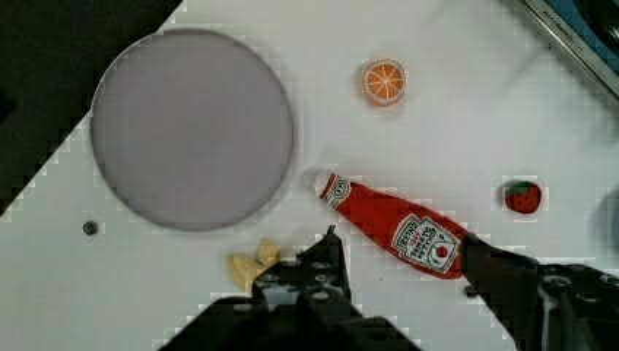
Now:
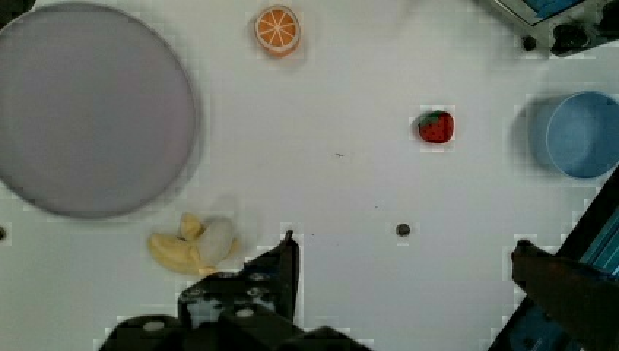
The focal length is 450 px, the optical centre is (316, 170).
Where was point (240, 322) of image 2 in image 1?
on the gripper
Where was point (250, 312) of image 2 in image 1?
on the gripper
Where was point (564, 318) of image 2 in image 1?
on the gripper
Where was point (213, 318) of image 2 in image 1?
on the gripper
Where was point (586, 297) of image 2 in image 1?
on the gripper
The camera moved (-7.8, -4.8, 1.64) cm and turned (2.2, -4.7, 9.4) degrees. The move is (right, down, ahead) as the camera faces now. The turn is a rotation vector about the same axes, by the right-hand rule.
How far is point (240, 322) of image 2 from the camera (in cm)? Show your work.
Same point in image 1: it moves with the camera, so can't triangulate
Depth ~ 9.7 cm
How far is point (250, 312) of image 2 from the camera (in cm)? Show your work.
Same point in image 1: it moves with the camera, so can't triangulate
Depth ~ 10.2 cm
